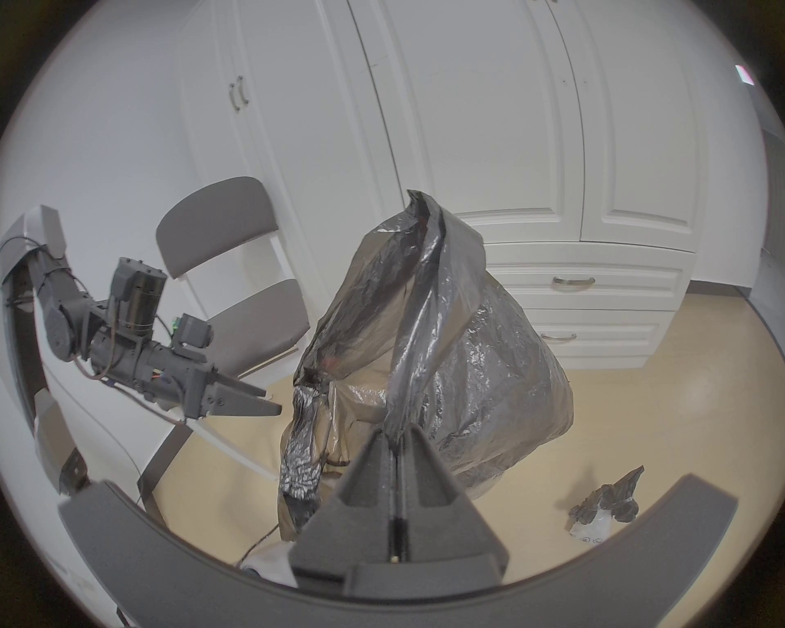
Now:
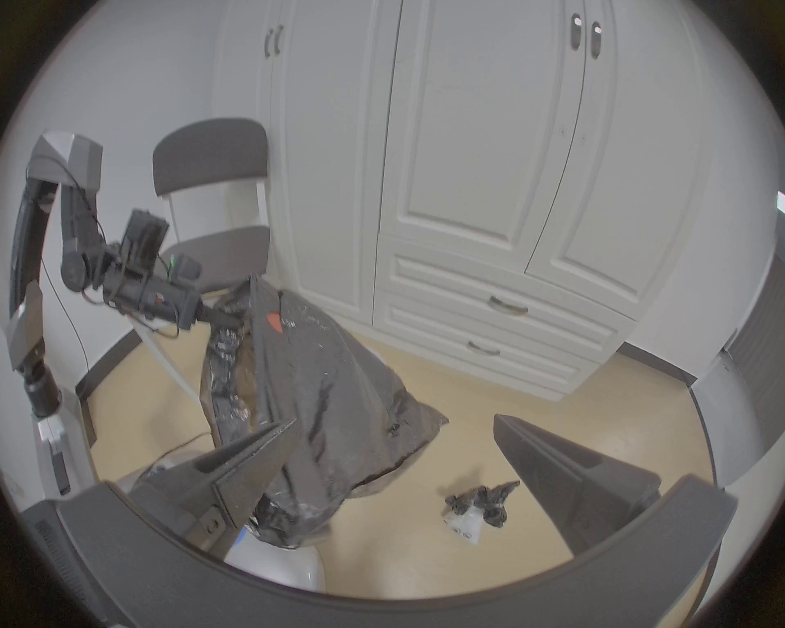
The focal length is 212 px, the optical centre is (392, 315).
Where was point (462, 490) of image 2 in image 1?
[583, 497]
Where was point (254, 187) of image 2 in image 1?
[268, 244]
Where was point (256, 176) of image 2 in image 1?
[267, 232]
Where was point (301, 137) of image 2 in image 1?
[301, 178]
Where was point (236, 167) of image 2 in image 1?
[244, 227]
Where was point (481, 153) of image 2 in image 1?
[495, 130]
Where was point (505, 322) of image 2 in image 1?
[574, 301]
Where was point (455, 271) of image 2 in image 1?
[508, 263]
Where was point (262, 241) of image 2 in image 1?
[293, 295]
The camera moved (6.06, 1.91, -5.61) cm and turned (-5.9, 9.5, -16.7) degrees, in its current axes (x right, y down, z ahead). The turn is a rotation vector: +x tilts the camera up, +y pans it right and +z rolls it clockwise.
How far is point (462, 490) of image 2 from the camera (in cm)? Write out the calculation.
Same point in image 1: (583, 497)
Lens distortion: too large to triangulate
Depth ≈ 45.8 cm
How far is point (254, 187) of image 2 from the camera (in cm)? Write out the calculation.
Same point in image 1: (268, 244)
Lens distortion: too large to triangulate
Depth ≈ 60.6 cm
